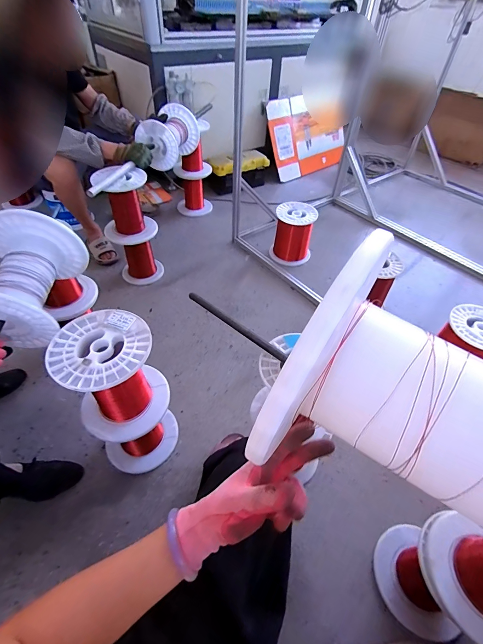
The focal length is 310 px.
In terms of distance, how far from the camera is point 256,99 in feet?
6.222

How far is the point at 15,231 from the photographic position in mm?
710

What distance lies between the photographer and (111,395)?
2.287 feet

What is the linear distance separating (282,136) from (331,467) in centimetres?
199.4

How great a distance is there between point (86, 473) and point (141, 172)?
3.391ft

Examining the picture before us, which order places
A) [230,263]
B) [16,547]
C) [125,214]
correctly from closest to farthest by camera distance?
[16,547] < [125,214] < [230,263]

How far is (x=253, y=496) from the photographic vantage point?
30.1 cm

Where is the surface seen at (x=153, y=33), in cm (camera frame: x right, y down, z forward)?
(-40.3, -131.8, 141.5)

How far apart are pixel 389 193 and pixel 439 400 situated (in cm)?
216.6

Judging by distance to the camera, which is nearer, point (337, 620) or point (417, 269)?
point (337, 620)

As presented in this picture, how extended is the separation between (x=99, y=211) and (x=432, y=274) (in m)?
1.766

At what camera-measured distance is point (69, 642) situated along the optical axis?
28.0 cm

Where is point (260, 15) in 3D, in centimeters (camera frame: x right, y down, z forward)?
(10.7, -169.6, 171.5)

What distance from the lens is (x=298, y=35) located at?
1935 mm

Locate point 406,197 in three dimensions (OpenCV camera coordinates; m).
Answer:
(1.057, -0.800, 1.994)

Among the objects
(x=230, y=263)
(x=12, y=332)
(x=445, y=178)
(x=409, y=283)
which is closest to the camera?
(x=12, y=332)

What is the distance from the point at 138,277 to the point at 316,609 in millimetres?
1295

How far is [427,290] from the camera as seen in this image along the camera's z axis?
4.820ft

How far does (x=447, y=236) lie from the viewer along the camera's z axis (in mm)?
1755

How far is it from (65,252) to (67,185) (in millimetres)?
649

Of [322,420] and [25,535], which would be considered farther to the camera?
[25,535]

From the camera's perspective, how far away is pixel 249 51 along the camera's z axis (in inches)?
66.07

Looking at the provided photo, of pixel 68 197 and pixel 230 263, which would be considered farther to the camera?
pixel 230 263
